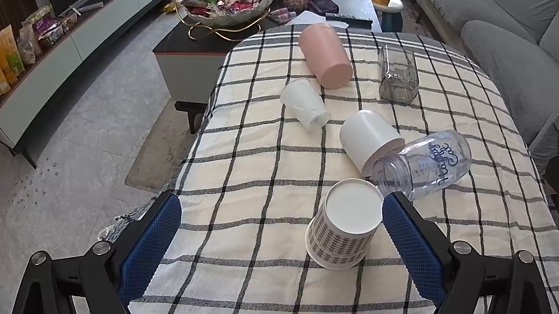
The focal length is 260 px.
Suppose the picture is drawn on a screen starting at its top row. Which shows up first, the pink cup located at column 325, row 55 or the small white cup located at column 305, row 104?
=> the pink cup
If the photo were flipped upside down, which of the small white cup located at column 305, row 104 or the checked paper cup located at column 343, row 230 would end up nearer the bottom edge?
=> the small white cup
